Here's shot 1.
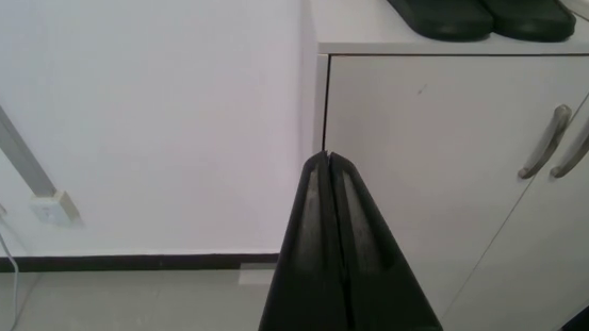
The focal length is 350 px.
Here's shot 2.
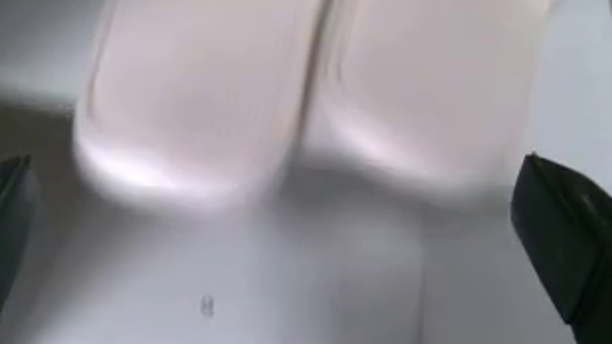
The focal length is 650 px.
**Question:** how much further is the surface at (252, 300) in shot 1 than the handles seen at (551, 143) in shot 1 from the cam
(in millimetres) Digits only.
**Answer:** 496

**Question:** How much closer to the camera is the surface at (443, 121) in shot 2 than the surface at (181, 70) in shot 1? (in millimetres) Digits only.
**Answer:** 325

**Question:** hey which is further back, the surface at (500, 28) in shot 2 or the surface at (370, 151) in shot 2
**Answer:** surface at (500, 28) in shot 2

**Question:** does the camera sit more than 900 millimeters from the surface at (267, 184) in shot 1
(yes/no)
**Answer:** no

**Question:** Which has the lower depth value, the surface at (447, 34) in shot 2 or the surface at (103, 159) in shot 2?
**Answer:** surface at (103, 159) in shot 2

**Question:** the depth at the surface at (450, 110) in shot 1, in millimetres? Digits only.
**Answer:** 291

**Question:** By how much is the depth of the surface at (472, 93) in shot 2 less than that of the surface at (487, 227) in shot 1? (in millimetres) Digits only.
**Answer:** 191

